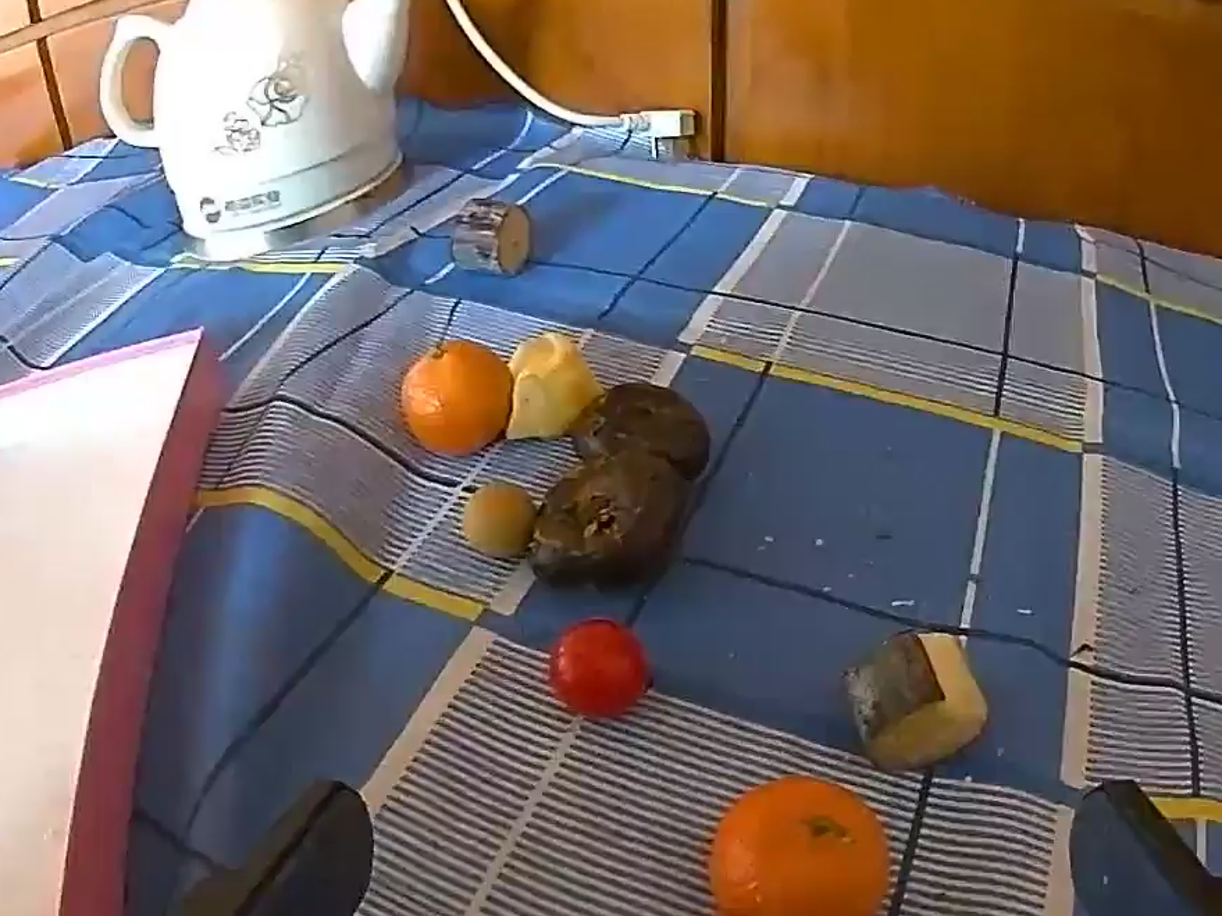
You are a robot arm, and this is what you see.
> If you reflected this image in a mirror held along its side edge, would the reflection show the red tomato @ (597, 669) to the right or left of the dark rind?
right
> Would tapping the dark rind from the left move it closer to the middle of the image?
no
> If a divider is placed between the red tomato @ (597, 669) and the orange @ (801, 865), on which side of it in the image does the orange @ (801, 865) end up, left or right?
right
